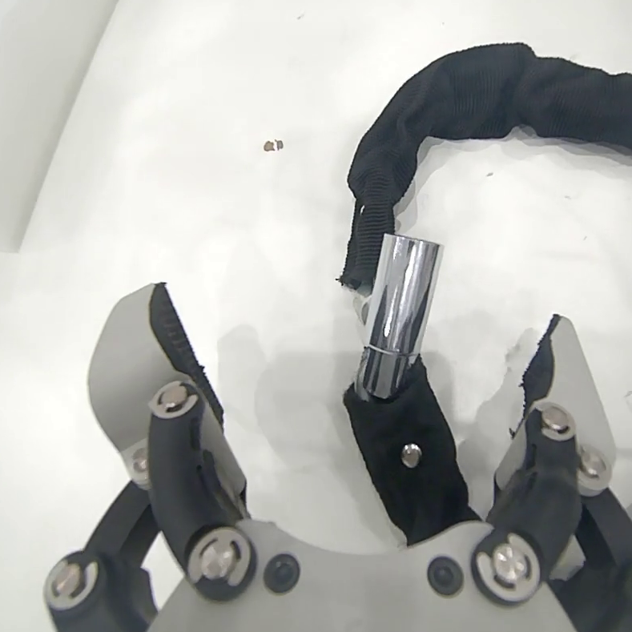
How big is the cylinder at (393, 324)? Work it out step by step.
Physical span ~ 4.7 cm
Endpoints: (377, 398), (414, 238)
Apparent span = sqrt((414 - 377)**2 + (398 - 238)**2) = 164 px
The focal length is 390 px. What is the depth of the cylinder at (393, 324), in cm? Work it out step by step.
Depth = focal length * physical span / apparent span = 390 * 4.7 / 164 = 11.2 cm
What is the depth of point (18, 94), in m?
0.173
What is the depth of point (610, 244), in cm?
14.0
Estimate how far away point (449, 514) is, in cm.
11.0
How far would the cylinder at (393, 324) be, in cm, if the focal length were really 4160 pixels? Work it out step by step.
Depth = focal length * physical span / apparent span = 4160 * 4.7 / 164 = 119.2 cm
